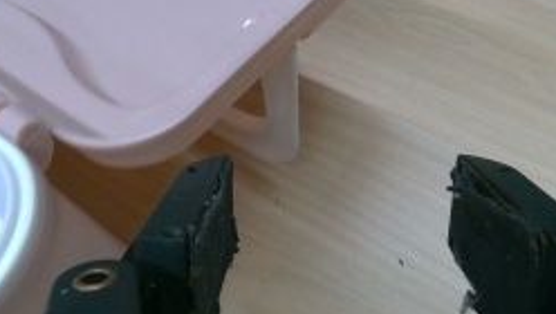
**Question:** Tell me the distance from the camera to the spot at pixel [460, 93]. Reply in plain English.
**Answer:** The camera is 0.260 m from the spot at pixel [460, 93].

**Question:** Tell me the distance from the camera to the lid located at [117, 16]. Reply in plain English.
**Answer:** The camera is 0.195 m from the lid located at [117, 16].

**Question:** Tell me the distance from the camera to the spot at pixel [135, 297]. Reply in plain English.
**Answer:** The camera is 0.065 m from the spot at pixel [135, 297].

